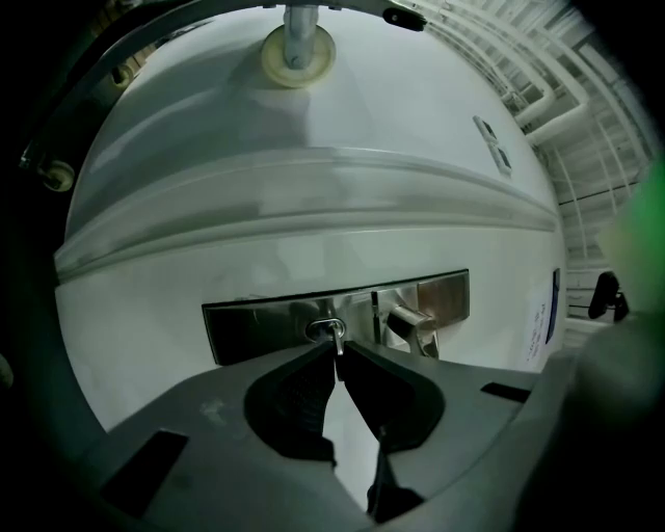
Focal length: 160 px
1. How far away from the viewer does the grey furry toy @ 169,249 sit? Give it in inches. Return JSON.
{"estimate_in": null}
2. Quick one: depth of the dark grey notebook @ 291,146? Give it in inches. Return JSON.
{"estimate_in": null}
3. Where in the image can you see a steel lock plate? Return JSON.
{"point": [260, 324]}
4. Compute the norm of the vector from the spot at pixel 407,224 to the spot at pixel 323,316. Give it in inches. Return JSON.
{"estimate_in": 5.4}
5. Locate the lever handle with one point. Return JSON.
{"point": [410, 324]}
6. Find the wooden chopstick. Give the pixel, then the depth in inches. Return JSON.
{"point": null, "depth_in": null}
